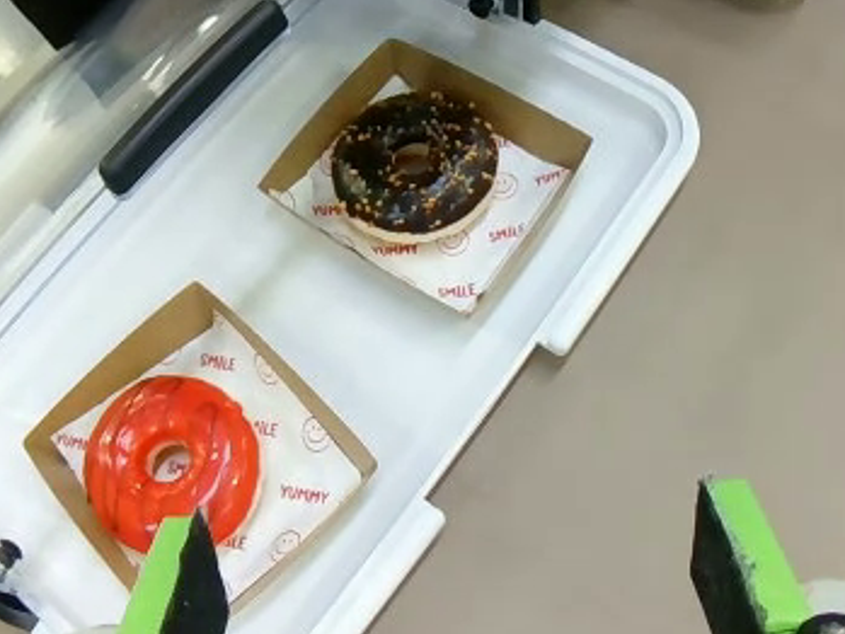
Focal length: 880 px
If the chocolate donut at (417, 158) were pushed directly away from the red glazed donut at (163, 412), would it move to the left or right in the image?
a) right b) left
a)

To push the red glazed donut at (163, 412) toward the chocolate donut at (417, 158), which side of the red glazed donut at (163, 412) does my hand go on, left or right, from the camera's view?
a) right b) left
b)

